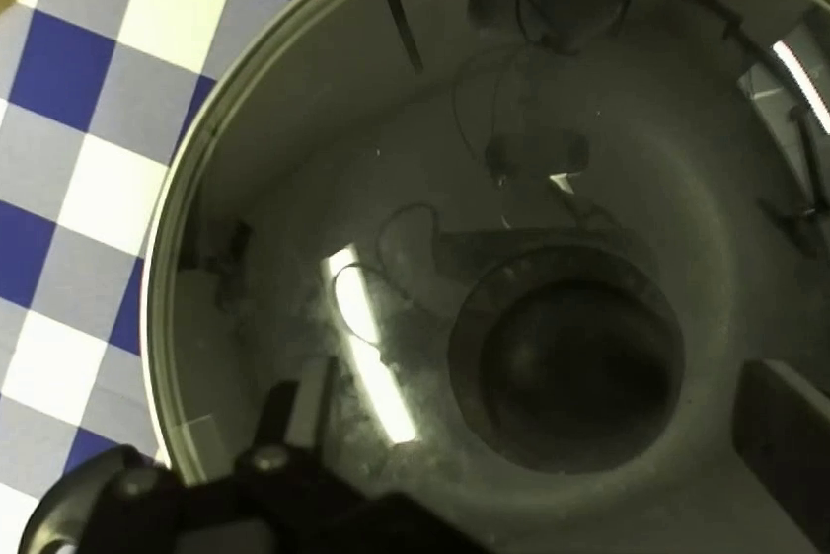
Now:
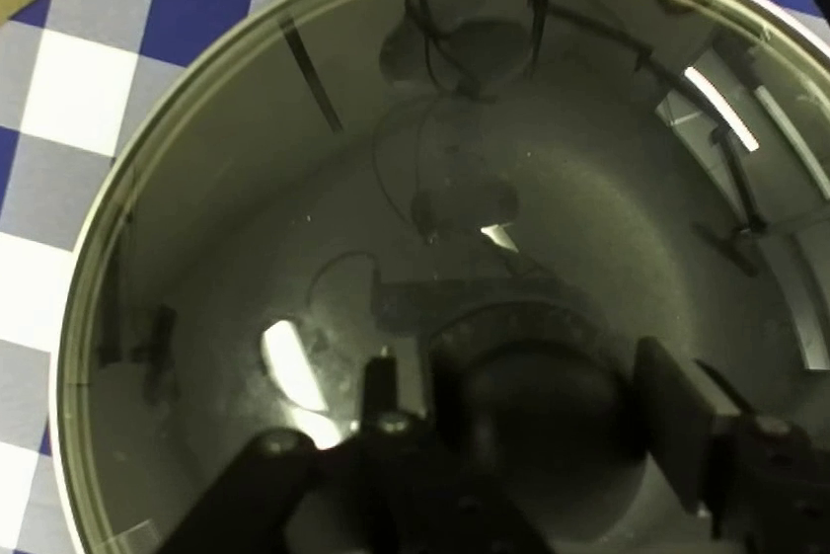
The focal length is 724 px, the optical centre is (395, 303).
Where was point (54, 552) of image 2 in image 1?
[115, 433]
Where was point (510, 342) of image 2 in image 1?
[561, 280]
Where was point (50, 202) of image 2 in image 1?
[139, 112]
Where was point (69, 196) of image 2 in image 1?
[156, 107]
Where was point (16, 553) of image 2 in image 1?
[80, 430]
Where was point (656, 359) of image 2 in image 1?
moved
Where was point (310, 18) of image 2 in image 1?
out of view
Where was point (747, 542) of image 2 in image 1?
on the gripper
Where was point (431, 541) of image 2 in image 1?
on the gripper
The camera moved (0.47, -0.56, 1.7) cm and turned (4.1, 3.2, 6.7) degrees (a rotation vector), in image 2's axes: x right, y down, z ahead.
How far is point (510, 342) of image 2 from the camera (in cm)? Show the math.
In image 1: (561, 280)
Lens distortion: small
With the camera's turn undone = (561, 280) rotated by (-4.1, -3.2, -6.7) degrees = (518, 315)
Disparity in y = 315 - 342 = -27 px
Pixels from centre = 315 - 303 = 12 px
Depth = (focal length * move down - pixels from centre * move ahead) / disparity = (724 * (-0.56) - 12 * 1.7) / (-27) = (-405.44 - 20.4) / (-27) = -425.84 / (-27) = 15.8 cm
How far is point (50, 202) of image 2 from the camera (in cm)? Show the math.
In image 1: (139, 112)
Lens distortion: small
With the camera's turn undone = (139, 112) rotated by (-4.1, -3.2, -6.7) degrees = (79, 196)
Disparity in x = 79 - 50 = 29 px
Pixels from centre = 79 - 395 = -316 px
Depth = (focal length * move right - pixels from centre * move ahead) / disparity = (724 * 0.47 - (-316) * 1.7) / 29 = (340.28 - (-537.2)) / 29 = 877.48 / 29 = 30.3 cm
